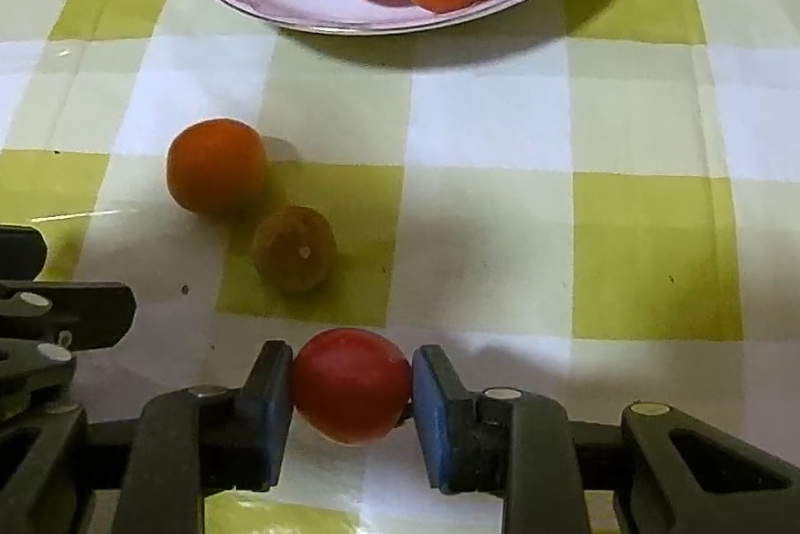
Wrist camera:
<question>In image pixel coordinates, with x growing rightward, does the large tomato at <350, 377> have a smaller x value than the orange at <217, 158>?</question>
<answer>No.</answer>
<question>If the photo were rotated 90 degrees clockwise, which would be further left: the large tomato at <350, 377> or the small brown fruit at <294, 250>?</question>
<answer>The large tomato.</answer>
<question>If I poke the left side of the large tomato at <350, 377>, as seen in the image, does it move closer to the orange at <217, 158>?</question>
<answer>No.</answer>
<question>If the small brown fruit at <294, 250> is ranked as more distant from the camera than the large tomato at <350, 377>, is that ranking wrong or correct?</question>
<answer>Correct.</answer>
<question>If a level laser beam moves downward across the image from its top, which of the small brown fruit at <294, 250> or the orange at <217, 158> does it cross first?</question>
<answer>The orange.</answer>
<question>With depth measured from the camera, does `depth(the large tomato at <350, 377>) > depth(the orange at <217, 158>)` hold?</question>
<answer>No.</answer>
